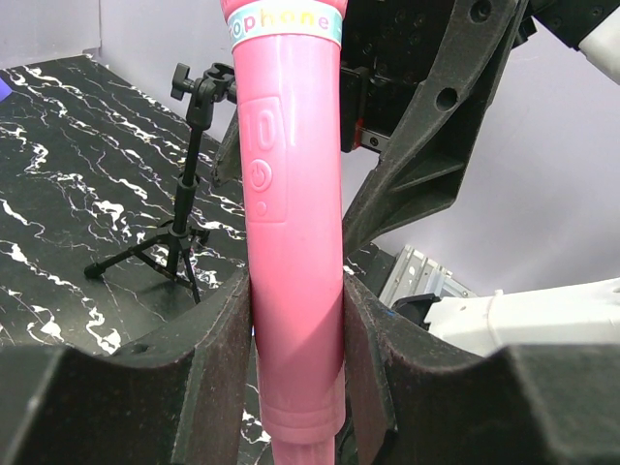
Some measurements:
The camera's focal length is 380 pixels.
How far would I have to move to get from the spot at (402, 208) to the spot at (411, 325) in a straight line? In inches, please.
Somewhere around 4 inches.

Which has the lower depth value, the spot at (522, 365) or the spot at (563, 226)?
Going with the spot at (522, 365).

How far apart, point to point, are the spot at (116, 218) and the spot at (366, 325)? In inches, please.
~20 inches

Work out whether the spot at (116, 218) or the spot at (366, 325) is the more distant one.
My answer is the spot at (116, 218).

the depth at the spot at (340, 351)? In inches, please.
5 inches or so.

What is the Euclidean distance between the spot at (340, 351) and the spot at (563, 226)? In inches, please.
Looks like 22 inches.

I'm trying to figure out if the spot at (402, 208) or the spot at (411, 325) is closer to the camera. Which?
The spot at (411, 325) is closest.

